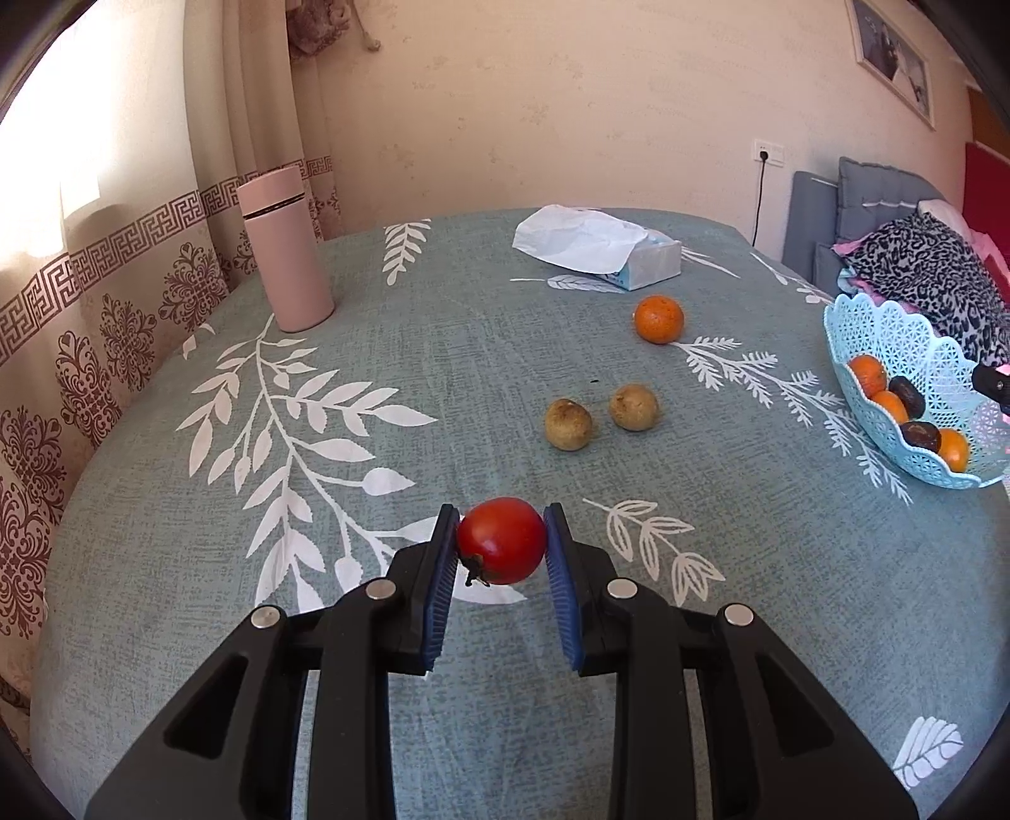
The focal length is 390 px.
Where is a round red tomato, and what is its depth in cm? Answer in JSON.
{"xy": [503, 536], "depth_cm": 10.5}
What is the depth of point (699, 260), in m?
0.41
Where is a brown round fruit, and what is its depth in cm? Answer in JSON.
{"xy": [566, 422], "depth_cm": 19.8}
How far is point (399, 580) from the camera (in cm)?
8.2
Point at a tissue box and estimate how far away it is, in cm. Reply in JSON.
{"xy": [654, 260], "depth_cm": 34.3}
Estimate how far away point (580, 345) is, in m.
0.28
